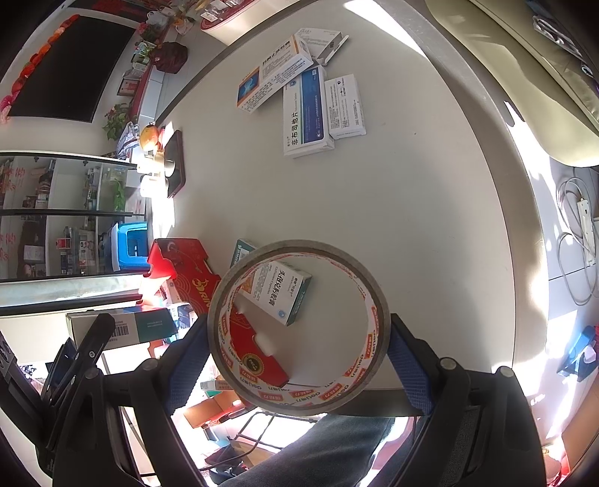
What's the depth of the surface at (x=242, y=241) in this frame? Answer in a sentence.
From the viewpoint of this photo, the surface at (x=242, y=241) is 0.341 metres away.

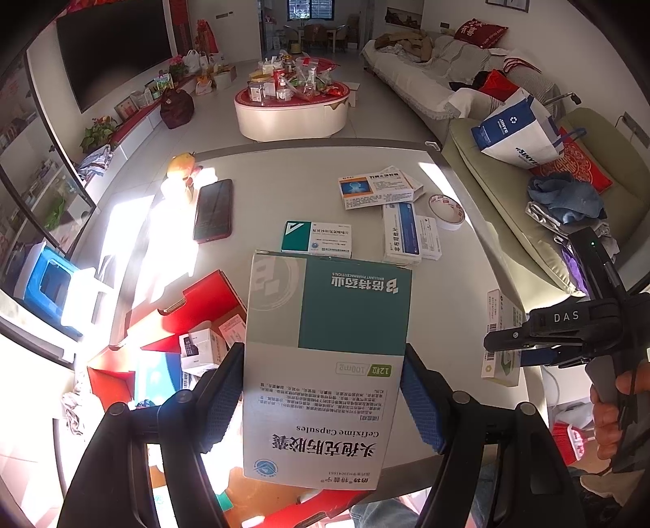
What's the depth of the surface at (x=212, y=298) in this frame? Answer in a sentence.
From the viewpoint of this photo, the surface at (x=212, y=298) is 0.263 metres away.

